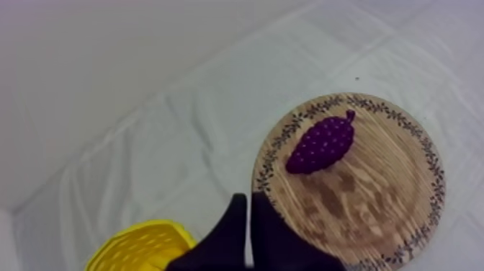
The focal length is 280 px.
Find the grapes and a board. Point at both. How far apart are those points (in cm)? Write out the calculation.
Grapes: pixel (322, 144), depth ≈ 42.6 cm
Board: pixel (375, 209), depth ≈ 39.0 cm
Offset in the image plane ≈ 13.1 cm
Depth offset = 42.6 - 39.0 = 3.6 cm
Total distance = √(offset in the image plane² + depth offset²) = √(13.1² + 3.6²) = 13.6 cm
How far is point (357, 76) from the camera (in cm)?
51.7
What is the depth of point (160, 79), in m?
0.607
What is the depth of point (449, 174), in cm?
37.5
